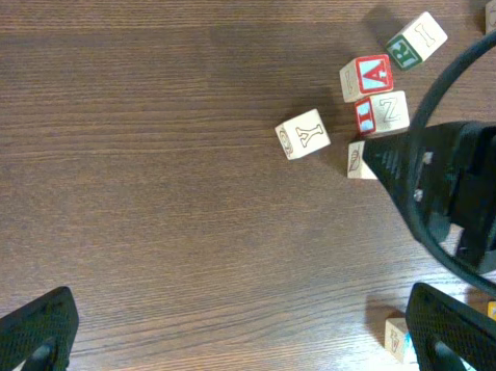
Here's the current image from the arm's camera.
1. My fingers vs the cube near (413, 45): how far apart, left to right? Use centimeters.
right by 14.0 centimeters
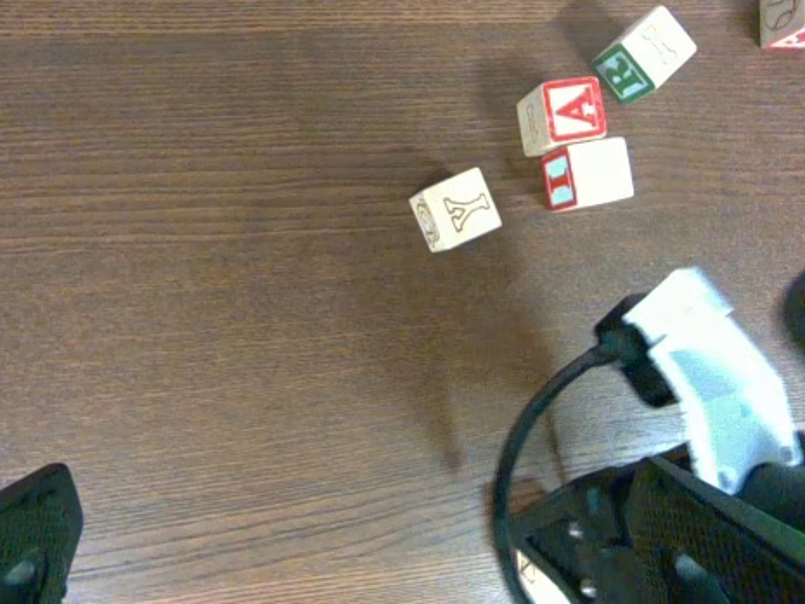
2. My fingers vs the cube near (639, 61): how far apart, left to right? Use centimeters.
right by 14.0 centimeters
